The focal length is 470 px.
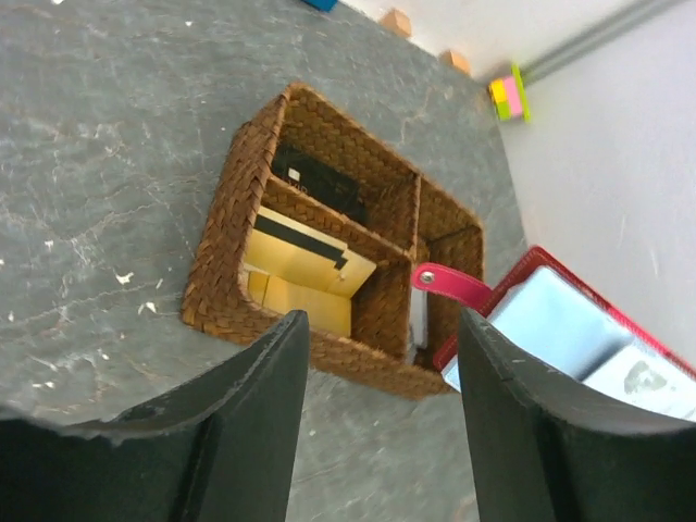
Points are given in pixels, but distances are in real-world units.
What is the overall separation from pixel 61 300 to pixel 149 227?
2.91 inches

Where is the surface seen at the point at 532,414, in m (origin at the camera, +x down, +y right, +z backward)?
(0.023, 0.028, -0.069)

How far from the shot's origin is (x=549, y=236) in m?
0.742

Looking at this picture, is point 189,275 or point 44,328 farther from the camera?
point 189,275

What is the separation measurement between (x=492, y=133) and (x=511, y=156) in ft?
0.253

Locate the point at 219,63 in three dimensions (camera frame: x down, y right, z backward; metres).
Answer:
(-0.174, -0.112, -0.424)

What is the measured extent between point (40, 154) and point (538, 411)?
0.339 m

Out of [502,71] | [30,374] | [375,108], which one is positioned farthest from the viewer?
[502,71]

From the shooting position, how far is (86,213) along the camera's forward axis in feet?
1.046

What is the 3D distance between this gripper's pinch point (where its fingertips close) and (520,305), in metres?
0.157

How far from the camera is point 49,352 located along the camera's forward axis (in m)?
0.285

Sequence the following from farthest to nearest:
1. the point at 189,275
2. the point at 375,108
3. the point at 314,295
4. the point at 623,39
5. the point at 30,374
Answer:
the point at 623,39
the point at 375,108
the point at 314,295
the point at 189,275
the point at 30,374

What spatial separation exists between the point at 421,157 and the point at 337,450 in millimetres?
369

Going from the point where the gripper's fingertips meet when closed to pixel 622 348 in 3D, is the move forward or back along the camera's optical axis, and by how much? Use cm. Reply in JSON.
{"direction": "forward", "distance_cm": 10.9}

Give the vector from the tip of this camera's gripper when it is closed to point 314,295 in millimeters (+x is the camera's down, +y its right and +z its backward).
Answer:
(10, -38, -255)

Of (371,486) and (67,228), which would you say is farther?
(371,486)

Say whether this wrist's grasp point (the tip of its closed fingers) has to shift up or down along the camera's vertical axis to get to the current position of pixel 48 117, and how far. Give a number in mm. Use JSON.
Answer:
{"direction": "up", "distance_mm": 112}

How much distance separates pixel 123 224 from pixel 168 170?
5.7cm

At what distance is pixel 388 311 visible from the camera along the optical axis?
39.9 cm

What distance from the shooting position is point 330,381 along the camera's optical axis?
0.408 meters

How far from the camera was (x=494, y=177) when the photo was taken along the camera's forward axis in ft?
2.352

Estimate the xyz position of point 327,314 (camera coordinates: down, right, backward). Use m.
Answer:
(0.046, -0.016, -0.407)

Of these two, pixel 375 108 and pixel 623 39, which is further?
pixel 623 39

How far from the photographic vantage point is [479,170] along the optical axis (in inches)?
27.15

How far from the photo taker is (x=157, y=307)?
0.332 metres

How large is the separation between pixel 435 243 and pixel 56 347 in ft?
1.233

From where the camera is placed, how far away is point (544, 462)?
61 millimetres
